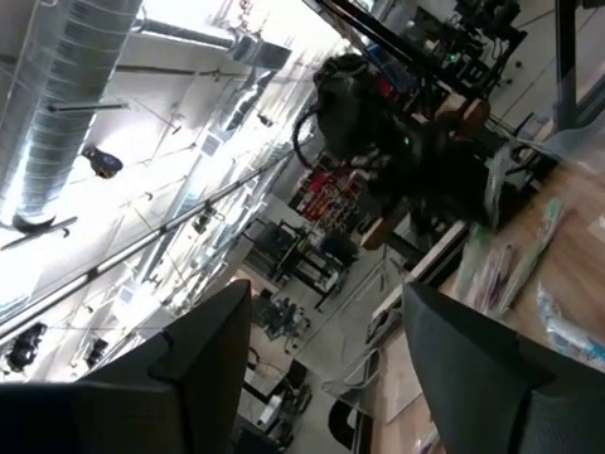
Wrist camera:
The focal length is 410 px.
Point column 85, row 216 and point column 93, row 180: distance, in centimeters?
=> 39.3 cm.
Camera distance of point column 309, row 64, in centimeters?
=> 564.5 cm.
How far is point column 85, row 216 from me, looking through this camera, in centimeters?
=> 411.7 cm.
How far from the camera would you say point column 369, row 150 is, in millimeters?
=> 479 mm.
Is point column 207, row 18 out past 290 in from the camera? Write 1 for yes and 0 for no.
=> 0
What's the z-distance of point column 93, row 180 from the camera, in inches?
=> 157.7 in.
